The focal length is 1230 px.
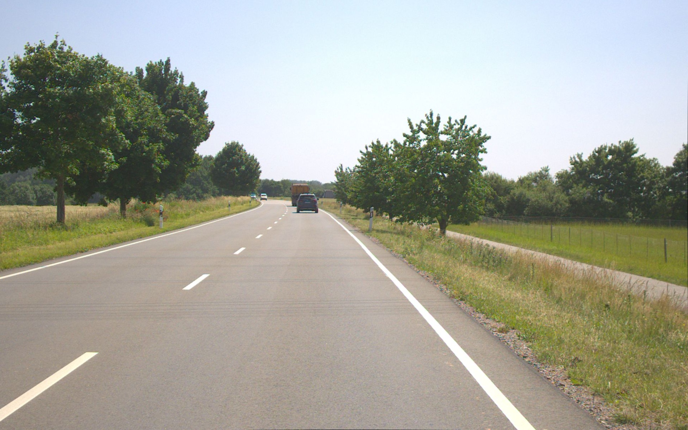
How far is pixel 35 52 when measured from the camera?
143 ft

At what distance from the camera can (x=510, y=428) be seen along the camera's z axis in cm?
815

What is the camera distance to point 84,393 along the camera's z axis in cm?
938

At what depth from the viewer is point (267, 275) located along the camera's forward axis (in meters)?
23.1

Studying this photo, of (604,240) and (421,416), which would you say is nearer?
(421,416)

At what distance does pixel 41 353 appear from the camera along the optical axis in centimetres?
1175

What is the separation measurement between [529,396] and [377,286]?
36.1ft

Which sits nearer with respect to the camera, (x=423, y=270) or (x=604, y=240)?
(x=423, y=270)

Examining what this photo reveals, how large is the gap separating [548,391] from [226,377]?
2688 millimetres

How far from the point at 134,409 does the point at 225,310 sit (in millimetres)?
7326

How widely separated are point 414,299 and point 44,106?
27.7m

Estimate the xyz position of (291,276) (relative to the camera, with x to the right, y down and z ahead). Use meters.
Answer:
(-0.94, 1.22, 22.83)

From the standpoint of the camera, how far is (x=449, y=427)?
812 cm

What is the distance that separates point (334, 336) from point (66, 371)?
143 inches

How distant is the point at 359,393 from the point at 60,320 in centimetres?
595

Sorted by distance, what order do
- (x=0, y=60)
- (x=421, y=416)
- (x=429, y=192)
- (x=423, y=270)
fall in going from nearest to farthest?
(x=421, y=416), (x=423, y=270), (x=0, y=60), (x=429, y=192)

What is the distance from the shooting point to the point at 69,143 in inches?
1789

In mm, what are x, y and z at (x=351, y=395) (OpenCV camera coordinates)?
(77, 1405, 9389)

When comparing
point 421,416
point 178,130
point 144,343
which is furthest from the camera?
point 178,130

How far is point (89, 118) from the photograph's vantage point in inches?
1696

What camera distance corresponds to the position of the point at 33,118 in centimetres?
4561

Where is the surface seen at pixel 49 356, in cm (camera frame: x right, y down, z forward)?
(-273, 136, 1147)
